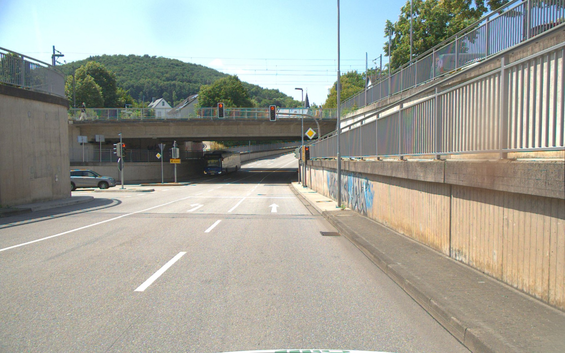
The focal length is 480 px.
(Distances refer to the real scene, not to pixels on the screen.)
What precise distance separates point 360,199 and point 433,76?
6741mm

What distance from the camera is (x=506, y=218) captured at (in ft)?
19.3

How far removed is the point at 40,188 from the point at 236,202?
342 inches

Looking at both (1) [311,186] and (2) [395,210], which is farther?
(1) [311,186]

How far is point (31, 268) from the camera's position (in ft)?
24.2

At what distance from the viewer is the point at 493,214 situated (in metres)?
6.22

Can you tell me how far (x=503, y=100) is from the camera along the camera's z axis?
19.9 ft

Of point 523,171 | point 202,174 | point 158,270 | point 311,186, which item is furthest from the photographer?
point 202,174

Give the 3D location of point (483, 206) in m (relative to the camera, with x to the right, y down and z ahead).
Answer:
(2.69, 0.44, 6.53)

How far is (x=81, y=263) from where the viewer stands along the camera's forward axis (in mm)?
7928

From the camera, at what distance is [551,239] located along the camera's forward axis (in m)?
4.91

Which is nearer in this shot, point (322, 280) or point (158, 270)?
point (322, 280)

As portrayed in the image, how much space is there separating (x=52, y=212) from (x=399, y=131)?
13.2 metres

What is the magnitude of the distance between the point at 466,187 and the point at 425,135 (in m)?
2.26

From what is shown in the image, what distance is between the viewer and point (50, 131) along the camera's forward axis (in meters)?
21.1

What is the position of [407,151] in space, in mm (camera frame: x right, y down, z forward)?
(2656, -456, 10493)

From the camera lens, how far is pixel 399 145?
1106 centimetres

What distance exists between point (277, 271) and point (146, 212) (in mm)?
11398

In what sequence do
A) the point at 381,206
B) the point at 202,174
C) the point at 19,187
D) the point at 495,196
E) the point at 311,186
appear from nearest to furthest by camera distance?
the point at 495,196 → the point at 381,206 → the point at 19,187 → the point at 311,186 → the point at 202,174

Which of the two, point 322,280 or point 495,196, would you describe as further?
point 322,280

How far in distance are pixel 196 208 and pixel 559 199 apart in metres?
16.6

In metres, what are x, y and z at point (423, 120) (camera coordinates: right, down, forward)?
(2.67, -0.99, 9.32)

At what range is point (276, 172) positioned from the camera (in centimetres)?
7271
